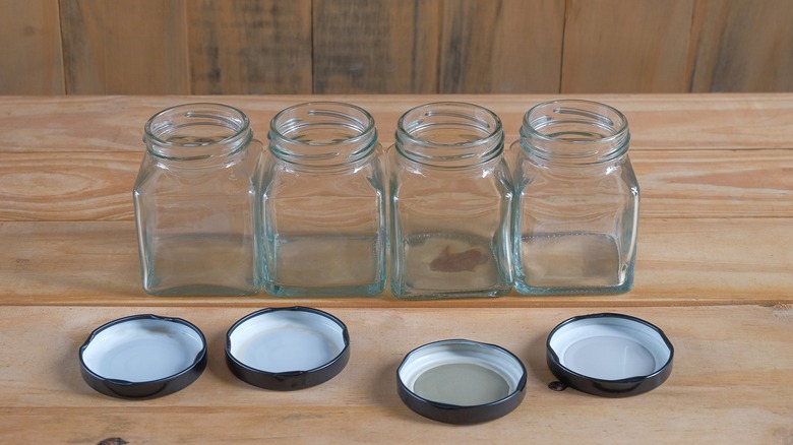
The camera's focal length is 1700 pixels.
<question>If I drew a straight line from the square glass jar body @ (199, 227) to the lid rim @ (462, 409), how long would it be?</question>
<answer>approx. 19.1cm</answer>
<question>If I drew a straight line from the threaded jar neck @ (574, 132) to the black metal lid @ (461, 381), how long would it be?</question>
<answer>approx. 17.3cm</answer>
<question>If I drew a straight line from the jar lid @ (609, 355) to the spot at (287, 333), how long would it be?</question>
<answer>approx. 15.7cm</answer>
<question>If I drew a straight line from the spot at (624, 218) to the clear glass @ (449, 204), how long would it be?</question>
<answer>approx. 9.1cm</answer>
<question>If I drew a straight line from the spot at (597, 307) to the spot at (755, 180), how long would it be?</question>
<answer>approx. 17.4cm</answer>
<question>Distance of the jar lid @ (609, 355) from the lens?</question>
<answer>approx. 81.8cm</answer>
